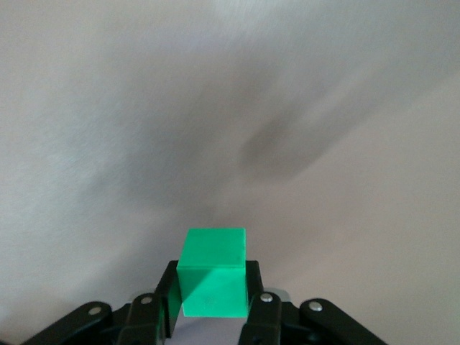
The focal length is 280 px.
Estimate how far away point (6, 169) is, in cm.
22.8
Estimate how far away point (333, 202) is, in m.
0.25
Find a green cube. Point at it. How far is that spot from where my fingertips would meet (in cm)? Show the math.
Where the fingertips would meet: at (213, 274), depth ≈ 16.4 cm
Green cube: at (211, 266), depth ≈ 14.2 cm
Ahead = object depth − fingertip depth = 14.2 − 16.4 = -2.2 cm
Right of the fingertips ≈ 0.0 cm
Down from the fingertips ≈ -1.2 cm
Straight-line distance = √(ahead² + right² + down²) = √((-2.2)² + 0.0² + (-1.2)²) = 2.5 cm
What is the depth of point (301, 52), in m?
0.19
